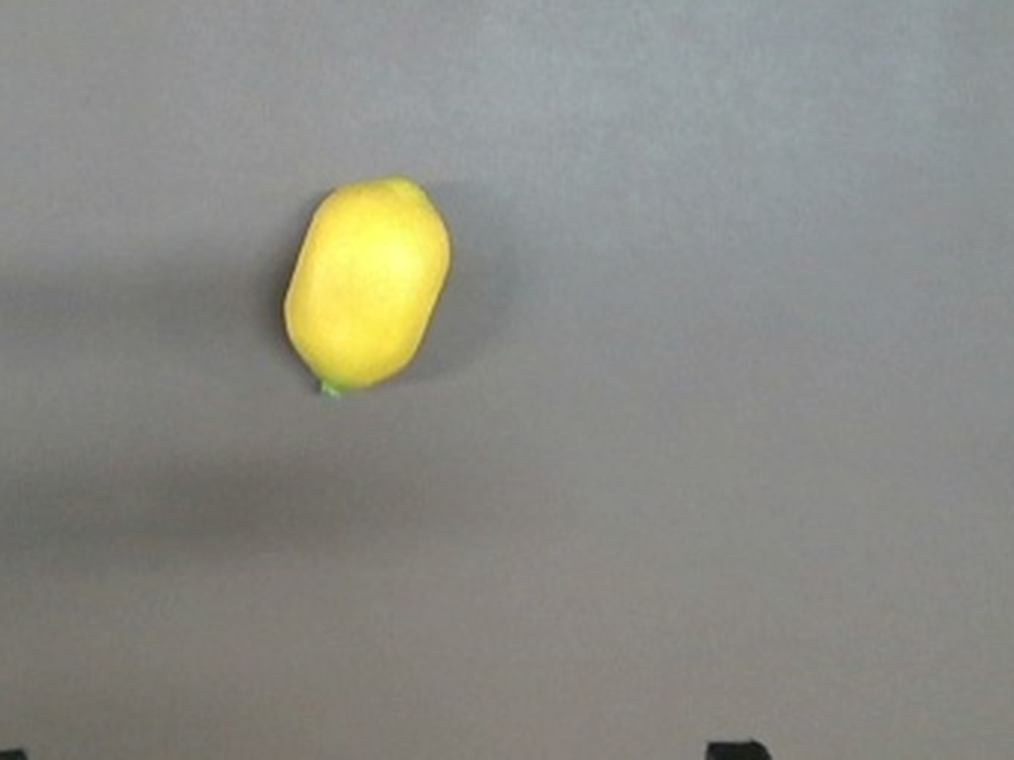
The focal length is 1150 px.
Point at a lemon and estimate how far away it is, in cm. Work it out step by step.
Pixel: (371, 267)
Edge pixels: (330, 391), (401, 177)
Size in pixels = √((401 - 330)² + (391 - 177)²) = 225 px
Physical size ≈ 9.1 cm
Depth = focal length × physical size / size in pixels = 1150 × 9.1 / 225 = 46.5 cm
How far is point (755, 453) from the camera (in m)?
0.511
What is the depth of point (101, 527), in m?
0.516
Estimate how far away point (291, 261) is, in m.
0.498
